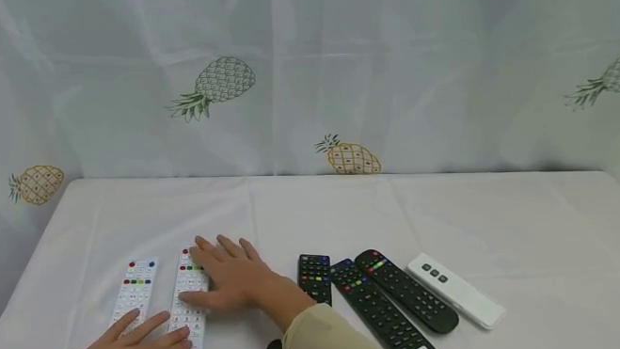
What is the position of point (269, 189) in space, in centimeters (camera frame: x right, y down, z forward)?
(-7.4, 3.1, 79.3)

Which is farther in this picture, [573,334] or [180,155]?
[180,155]

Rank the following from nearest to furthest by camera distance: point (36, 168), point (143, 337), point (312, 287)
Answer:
point (143, 337), point (312, 287), point (36, 168)

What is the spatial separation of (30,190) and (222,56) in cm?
44.7

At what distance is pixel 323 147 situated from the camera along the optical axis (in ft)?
2.54

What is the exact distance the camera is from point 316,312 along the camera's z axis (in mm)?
485

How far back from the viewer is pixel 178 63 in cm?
59.5

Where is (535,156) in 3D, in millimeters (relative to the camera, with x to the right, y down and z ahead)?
(387, -40, 835)

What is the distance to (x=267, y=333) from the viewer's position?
1.969ft

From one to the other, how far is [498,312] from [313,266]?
0.24m

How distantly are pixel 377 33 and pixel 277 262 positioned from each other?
39.6 centimetres

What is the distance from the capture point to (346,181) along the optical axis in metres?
0.82

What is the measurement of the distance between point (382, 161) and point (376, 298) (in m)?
0.28

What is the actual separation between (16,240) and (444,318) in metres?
0.68

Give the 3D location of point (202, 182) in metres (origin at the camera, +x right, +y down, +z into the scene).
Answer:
(-0.205, 0.018, 0.812)

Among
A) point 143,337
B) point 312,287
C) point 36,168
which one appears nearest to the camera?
point 143,337

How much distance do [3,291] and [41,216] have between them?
155 millimetres

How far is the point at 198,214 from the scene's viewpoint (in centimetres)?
73.9

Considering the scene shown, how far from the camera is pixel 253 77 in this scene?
0.64 meters

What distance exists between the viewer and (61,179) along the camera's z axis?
77.2 centimetres

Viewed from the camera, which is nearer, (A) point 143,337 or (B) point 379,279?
(A) point 143,337

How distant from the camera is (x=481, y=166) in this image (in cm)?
85.3

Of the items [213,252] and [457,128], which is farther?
[457,128]
